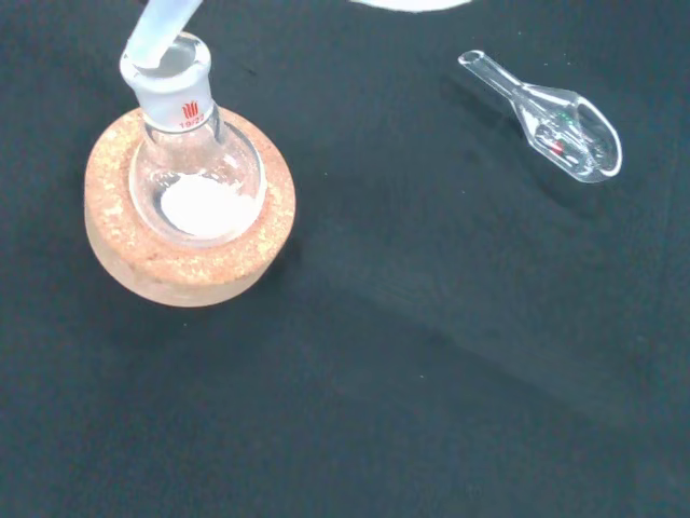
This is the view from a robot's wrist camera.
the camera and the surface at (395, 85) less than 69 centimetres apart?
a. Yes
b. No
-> a.
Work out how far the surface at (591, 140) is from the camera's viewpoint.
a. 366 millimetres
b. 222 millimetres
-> a.
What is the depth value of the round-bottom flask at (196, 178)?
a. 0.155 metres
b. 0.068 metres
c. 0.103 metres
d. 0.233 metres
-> d.
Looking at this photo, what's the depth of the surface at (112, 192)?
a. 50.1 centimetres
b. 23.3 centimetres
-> b.
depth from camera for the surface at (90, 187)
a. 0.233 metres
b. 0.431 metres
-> a.
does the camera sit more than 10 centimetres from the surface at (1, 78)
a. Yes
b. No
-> a.
